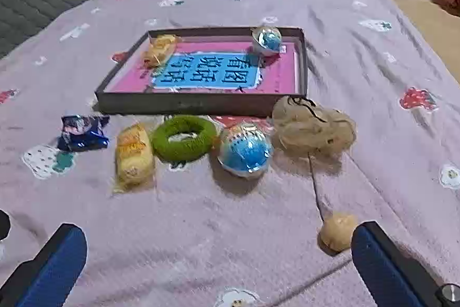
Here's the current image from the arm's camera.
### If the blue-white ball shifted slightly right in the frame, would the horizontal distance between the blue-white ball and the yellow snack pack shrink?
no

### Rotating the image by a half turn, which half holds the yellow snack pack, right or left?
right

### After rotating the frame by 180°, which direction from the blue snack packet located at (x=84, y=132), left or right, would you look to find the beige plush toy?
left

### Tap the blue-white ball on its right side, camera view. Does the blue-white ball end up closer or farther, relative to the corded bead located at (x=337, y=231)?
farther

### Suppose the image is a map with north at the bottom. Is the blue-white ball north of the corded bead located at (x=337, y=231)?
no

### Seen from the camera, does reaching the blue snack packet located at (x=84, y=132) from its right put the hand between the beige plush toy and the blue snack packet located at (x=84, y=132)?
yes

